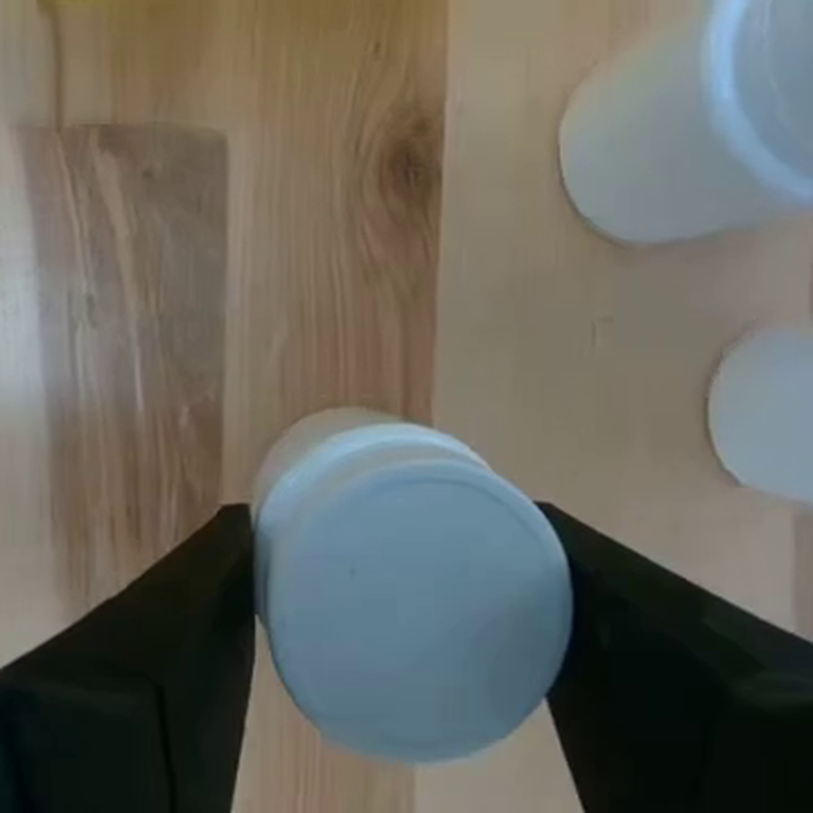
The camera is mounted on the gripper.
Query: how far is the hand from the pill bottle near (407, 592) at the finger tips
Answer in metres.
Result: 0.026
